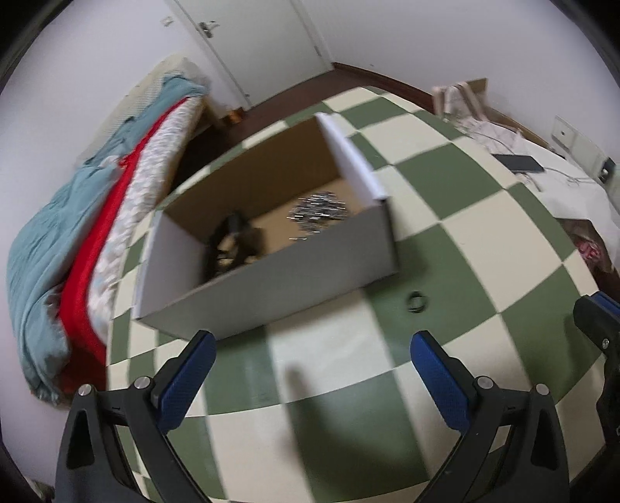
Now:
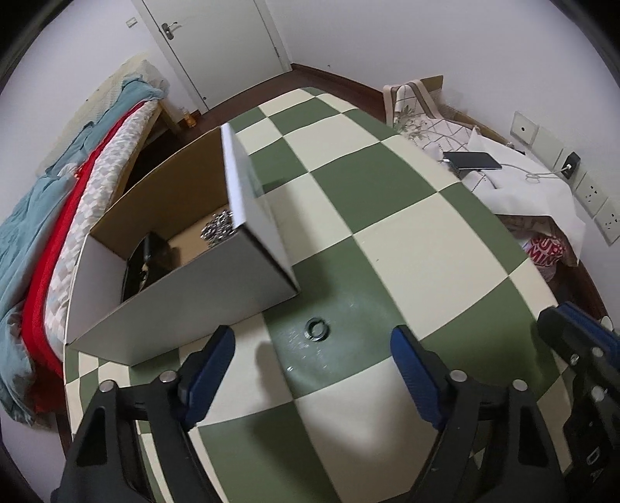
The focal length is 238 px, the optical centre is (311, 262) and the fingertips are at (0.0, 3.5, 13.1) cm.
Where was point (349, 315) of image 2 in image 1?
[443, 290]
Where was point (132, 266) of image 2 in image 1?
[212, 245]
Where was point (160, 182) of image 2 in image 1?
[251, 162]
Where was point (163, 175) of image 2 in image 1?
[255, 155]
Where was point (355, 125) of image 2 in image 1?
[425, 125]
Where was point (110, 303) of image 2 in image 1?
[187, 280]
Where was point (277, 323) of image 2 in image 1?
[379, 296]
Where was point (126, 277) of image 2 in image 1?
[206, 255]
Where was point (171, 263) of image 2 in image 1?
[257, 242]
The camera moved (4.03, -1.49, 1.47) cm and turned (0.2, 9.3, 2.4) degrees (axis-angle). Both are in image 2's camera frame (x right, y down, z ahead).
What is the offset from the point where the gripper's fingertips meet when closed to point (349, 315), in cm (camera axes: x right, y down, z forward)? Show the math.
Same point in image 1: (443, 290)
Lens distortion: too large to triangulate
Estimated depth ≈ 13.2 cm
Right of the camera = (x − centre x) × depth ÷ focal length = (349 − 311) × 13.2 ÷ 238 = 2.1 cm
Down from the camera = (y − centre y) × depth ÷ focal length = (315 − 262) × 13.2 ÷ 238 = 2.9 cm
From the fingertips = (right, down, depth) − fingertips = (2.1, 2.9, 13.2) − (0.0, 3.5, 13.1) = (2.1, -0.6, 0.1) cm
Between the fingers? maybe
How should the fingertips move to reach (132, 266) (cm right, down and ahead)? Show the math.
Same point in image 1: (212, 245)
Lens distortion: too large to triangulate
Estimated depth ≈ 17.5 cm
Right of the camera ≈ -16.6 cm
Down from the camera ≈ 0.4 cm
From the fingertips = (right, down, depth) − fingertips = (-16.6, 0.4, 17.5) − (0.0, 3.5, 13.1) = (-16.6, -3.1, 4.4) cm
Between the fingers? no
